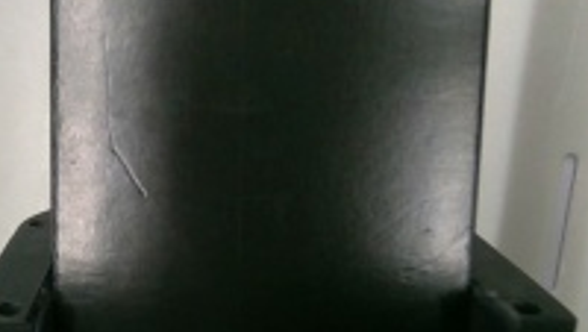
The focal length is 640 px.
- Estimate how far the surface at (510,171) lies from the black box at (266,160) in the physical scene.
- ~11.2 cm.
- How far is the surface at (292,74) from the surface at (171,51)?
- ~1.4 cm.
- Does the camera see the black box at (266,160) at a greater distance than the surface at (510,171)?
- No.
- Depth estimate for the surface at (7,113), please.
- ~16.3 cm.
